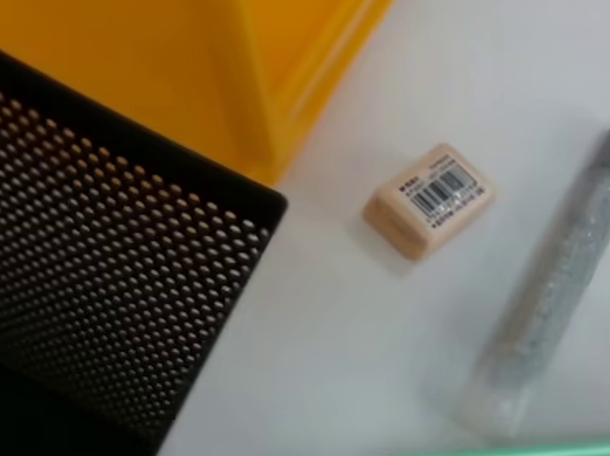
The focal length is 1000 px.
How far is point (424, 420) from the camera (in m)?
0.267
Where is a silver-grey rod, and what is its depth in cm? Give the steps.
Pixel: (564, 273)
Opposite edges: (536, 257), (589, 283)
Span in pixels = √((589 − 536)² + (283 − 257)²) = 59 px
Real span ≈ 1.6 cm
Depth = focal length × real span / span in pixels = 1000 × 1.6 / 59 = 27.1 cm
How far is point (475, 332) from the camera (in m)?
0.284
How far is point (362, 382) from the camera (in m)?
0.270
